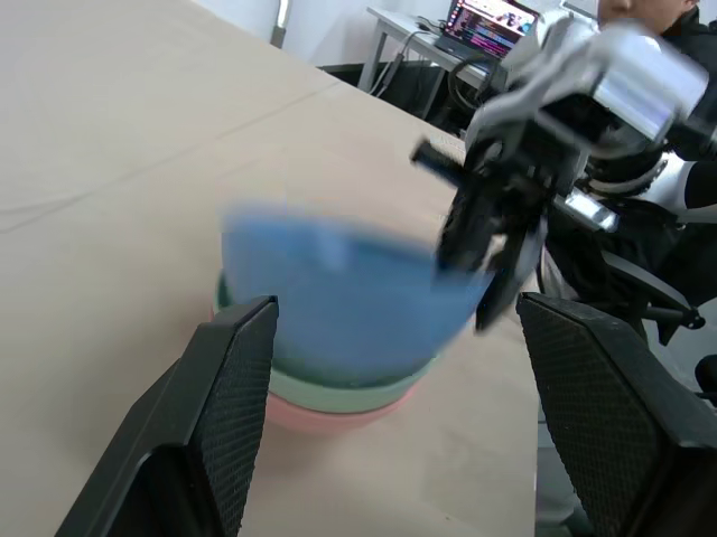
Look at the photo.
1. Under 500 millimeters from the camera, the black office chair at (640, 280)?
no
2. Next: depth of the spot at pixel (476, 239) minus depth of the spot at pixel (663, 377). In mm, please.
about 172 millimeters
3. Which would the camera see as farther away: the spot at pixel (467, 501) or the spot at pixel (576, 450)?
the spot at pixel (467, 501)
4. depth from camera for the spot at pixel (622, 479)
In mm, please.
about 65 millimeters
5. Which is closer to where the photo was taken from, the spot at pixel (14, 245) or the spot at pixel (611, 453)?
the spot at pixel (611, 453)
